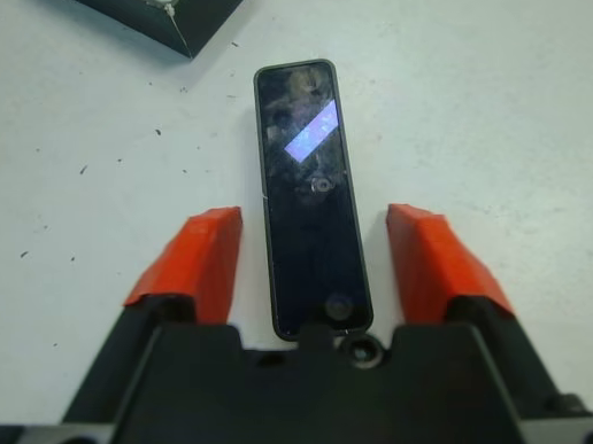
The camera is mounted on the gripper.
Question: Please report the distance between the lens and point column 306, row 181. Report lengths in centimetres. Just the number.
Answer: 10.1

Question: depth from camera for point column 340, row 10
Report lengths in centimetres. Just the number.
Answer: 13.7

Question: How far back from the lens is point column 99, row 325 (centimetres)? Just the number.
Answer: 11.1

Question: Could you work out the distance between point column 248, row 272 and point column 506, row 211 (centimetres)? Just the number.
Answer: 8.4

Question: Say the depth of point column 506, row 211. Report lengths in centimetres. Just the number.
Answer: 10.6

